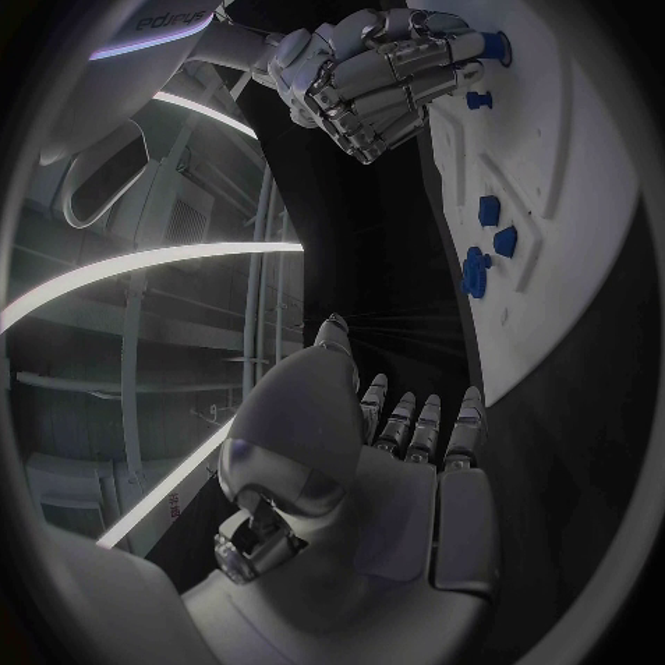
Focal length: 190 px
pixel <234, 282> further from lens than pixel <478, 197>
yes
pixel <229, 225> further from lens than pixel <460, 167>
yes
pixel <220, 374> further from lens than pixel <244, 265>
no
